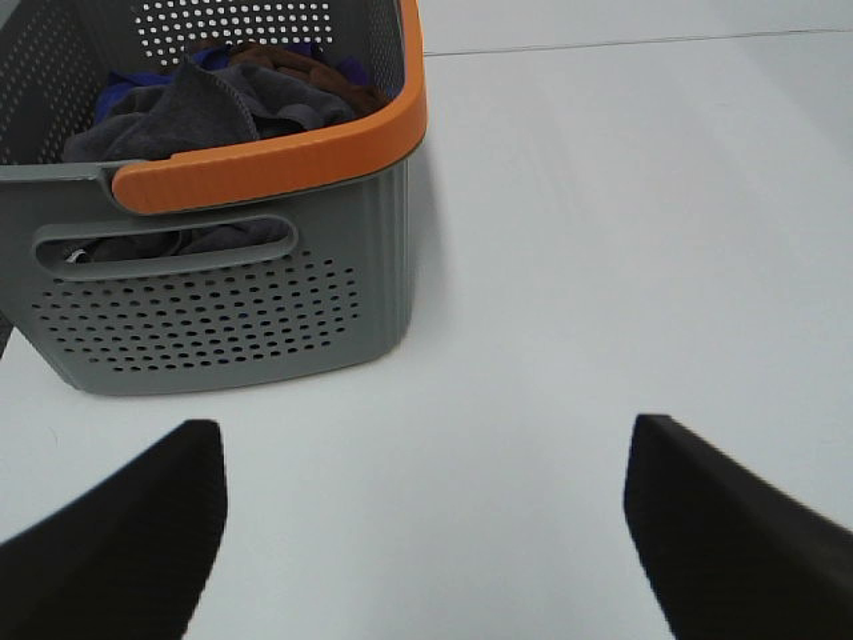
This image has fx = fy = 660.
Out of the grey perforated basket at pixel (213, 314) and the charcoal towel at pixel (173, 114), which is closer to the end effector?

The grey perforated basket

